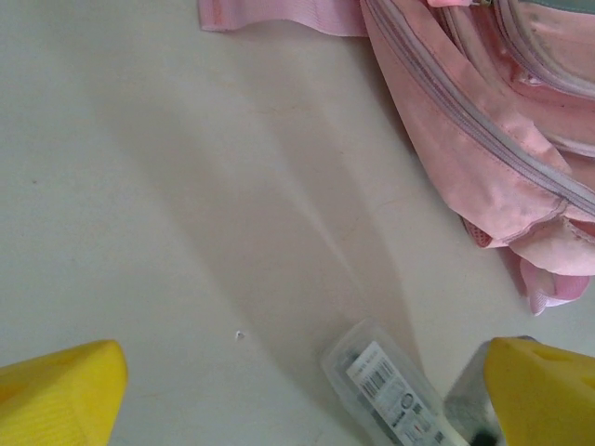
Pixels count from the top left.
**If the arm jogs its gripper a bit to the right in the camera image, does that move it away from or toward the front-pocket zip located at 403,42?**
toward

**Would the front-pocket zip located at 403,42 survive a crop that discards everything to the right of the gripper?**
no

